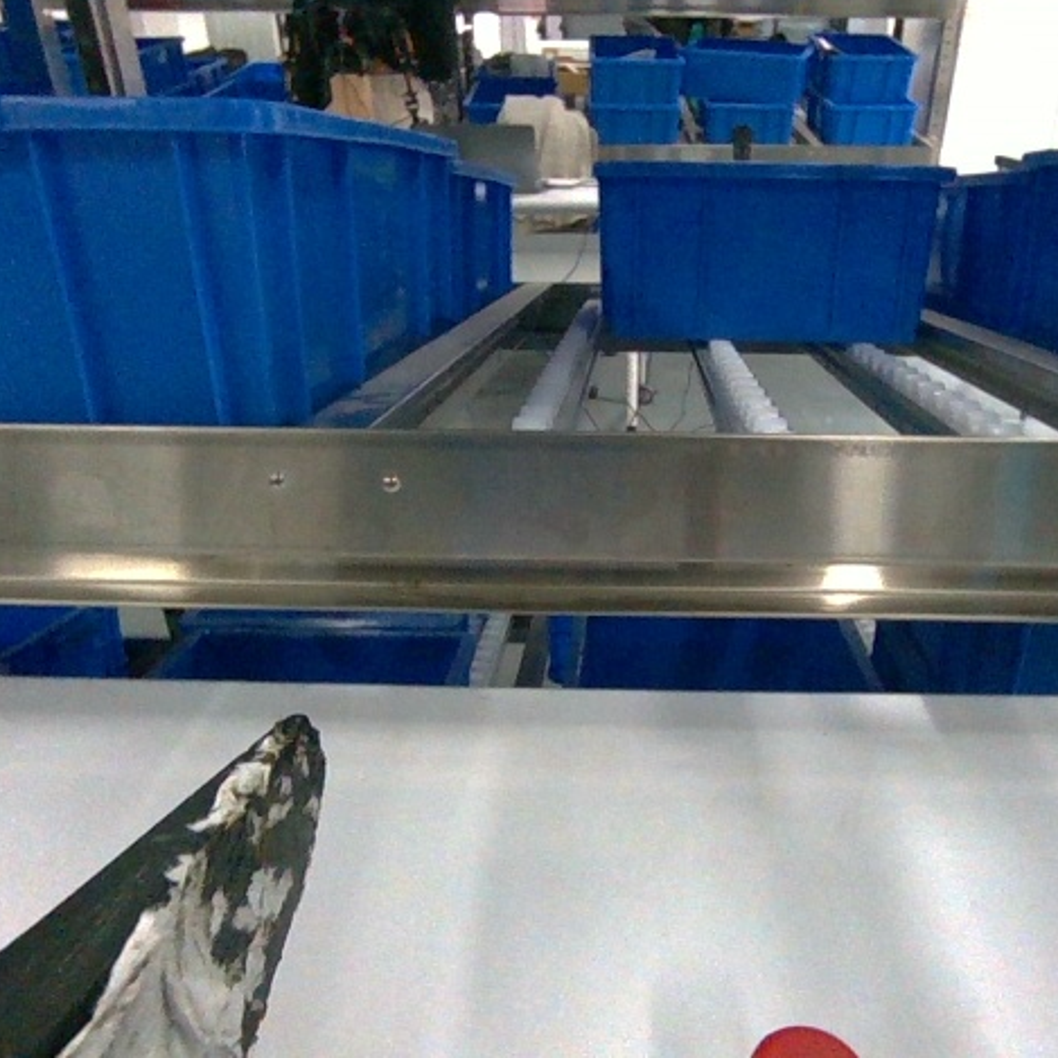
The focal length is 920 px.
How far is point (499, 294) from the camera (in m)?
1.121
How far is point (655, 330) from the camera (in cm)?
91.1
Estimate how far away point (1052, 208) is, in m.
0.792
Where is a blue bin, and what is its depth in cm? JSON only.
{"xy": [720, 251], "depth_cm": 87.7}
